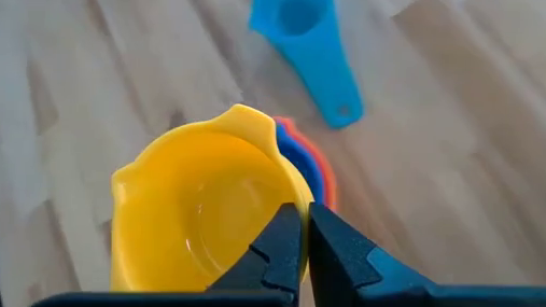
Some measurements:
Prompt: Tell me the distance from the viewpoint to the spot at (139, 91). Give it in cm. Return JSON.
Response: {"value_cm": 33.9}

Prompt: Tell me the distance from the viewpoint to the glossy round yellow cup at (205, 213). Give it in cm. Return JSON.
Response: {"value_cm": 14.1}

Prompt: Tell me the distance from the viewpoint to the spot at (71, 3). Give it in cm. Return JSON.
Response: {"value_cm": 39.2}

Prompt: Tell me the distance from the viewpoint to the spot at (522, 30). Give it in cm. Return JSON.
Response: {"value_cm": 24.3}

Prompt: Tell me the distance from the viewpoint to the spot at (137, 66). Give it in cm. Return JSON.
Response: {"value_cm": 34.5}

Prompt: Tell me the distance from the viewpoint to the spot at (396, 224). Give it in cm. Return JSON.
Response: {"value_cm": 24.6}

